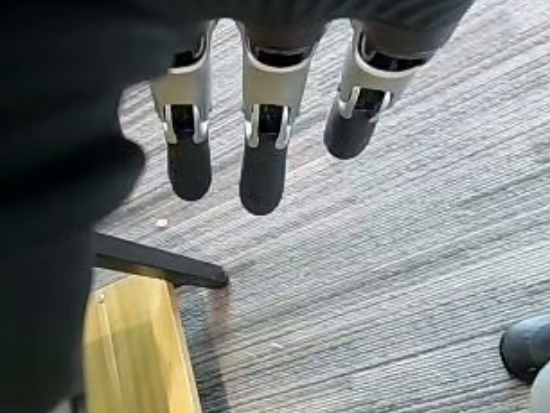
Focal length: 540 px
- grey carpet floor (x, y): (527, 173)
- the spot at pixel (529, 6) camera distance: 57.2 cm.
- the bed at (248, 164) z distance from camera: No bed in view.
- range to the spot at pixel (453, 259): 55.5 cm.
